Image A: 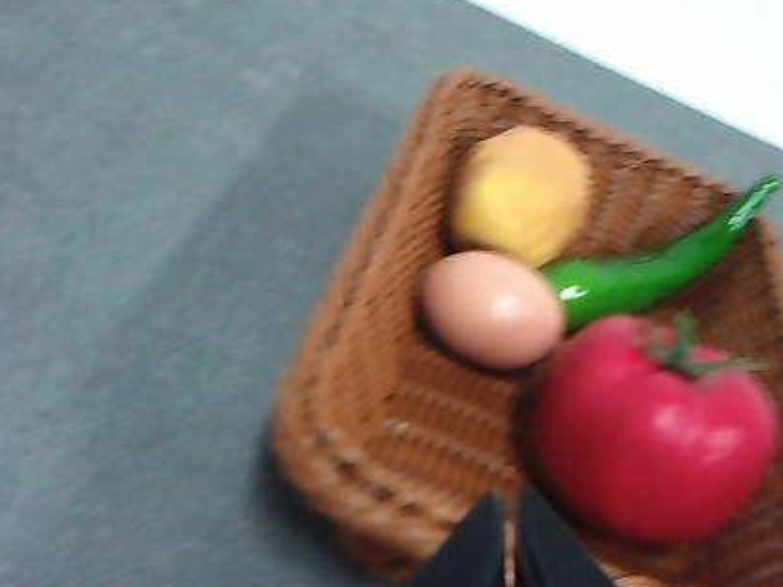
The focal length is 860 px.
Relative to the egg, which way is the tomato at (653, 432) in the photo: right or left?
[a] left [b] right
[b] right

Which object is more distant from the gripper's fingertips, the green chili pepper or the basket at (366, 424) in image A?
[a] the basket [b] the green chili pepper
[b] the green chili pepper

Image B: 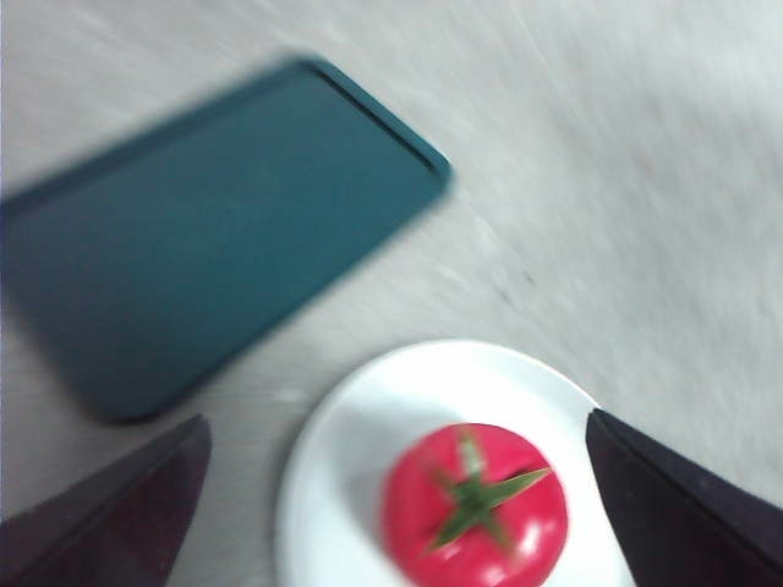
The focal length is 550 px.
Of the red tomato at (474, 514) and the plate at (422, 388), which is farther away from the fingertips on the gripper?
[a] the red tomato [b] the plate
[b] the plate

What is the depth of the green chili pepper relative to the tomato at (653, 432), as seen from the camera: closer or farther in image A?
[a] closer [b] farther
[b] farther

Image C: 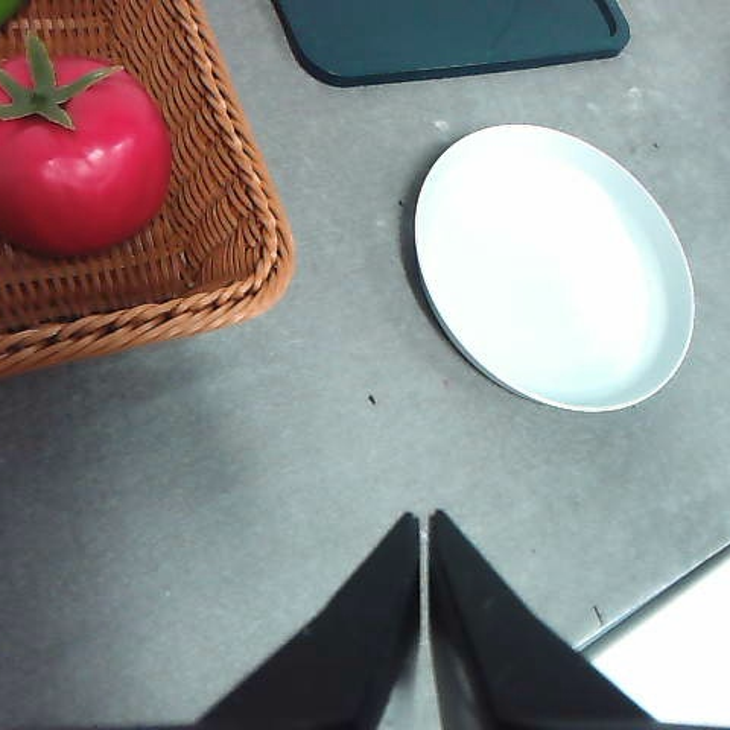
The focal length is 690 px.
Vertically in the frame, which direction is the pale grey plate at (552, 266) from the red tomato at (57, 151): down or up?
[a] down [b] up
[a] down

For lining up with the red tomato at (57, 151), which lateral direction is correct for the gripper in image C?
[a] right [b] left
[b] left

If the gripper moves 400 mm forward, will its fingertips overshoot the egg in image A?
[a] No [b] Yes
[b] Yes

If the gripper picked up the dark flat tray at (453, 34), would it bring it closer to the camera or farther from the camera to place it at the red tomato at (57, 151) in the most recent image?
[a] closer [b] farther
[a] closer

